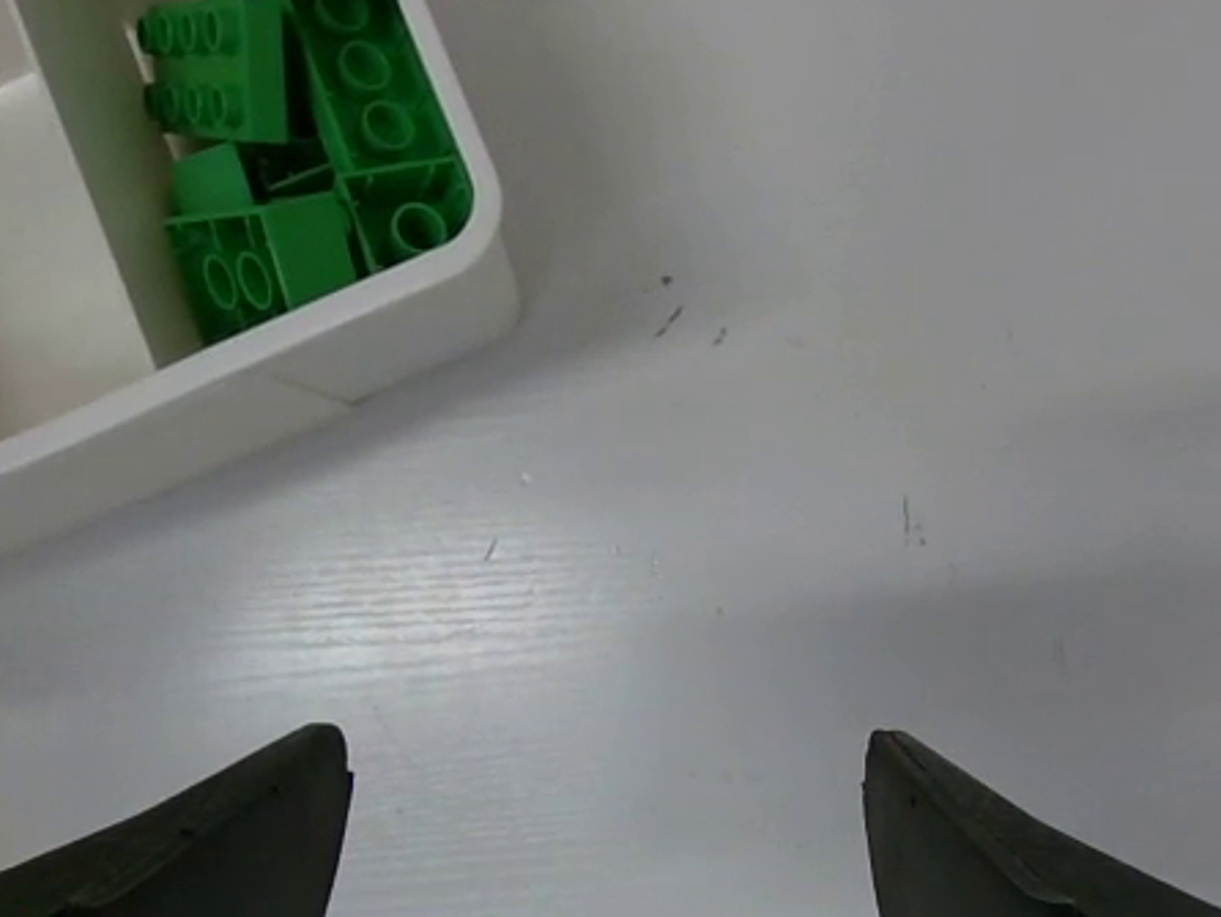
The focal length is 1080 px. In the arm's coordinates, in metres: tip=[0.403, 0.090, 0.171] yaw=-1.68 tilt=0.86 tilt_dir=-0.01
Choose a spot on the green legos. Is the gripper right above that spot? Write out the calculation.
Green legos: at (291, 157)
Where the gripper would land: (686, 670)
Offset right in the picture ≈ -0.099 m
Offset up in the picture ≈ 0.134 m
Picture right, in the arm's axes = (cos(yaw), sin(yaw)) = (cos(-1.68), sin(-1.68)) = (-0.109, -0.994)
Picture up, in the arm's axes = (-sin(yaw), cos(yaw)) = (0.994, -0.109)
Move = offset right · picture right + offset up · picture up = -0.099 · (-0.109, -0.994) + 0.134 · (0.994, -0.109) = (0.144, 0.084) m
Goal = tip + move = (0.403, 0.090) + (0.144, 0.084) = (0.547, 0.174) m
Distance to move = √(0.144² + 0.084²) = 0.167 m
Lined up (within 0.02 m)? 0.167 ≥ 0.02, so no
